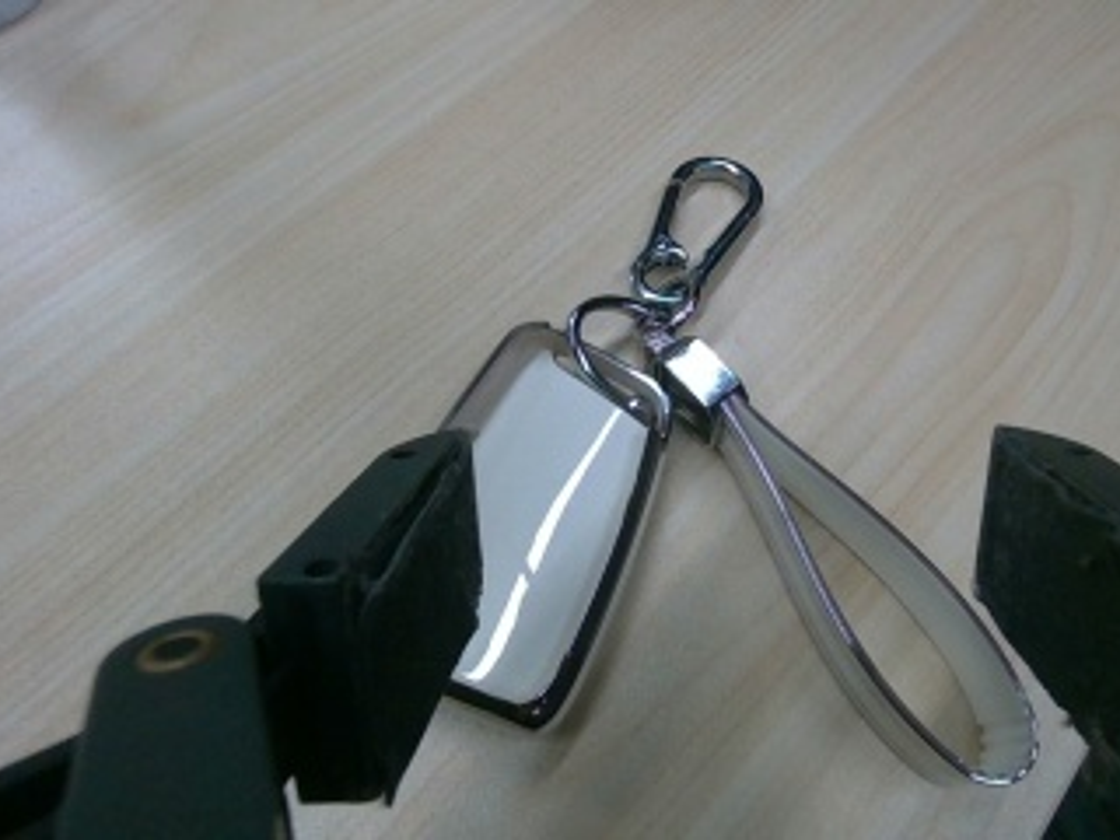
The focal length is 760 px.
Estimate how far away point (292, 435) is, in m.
0.146
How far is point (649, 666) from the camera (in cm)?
12.9
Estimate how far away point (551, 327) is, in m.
0.145
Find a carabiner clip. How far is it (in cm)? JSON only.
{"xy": [663, 257], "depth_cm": 16.4}
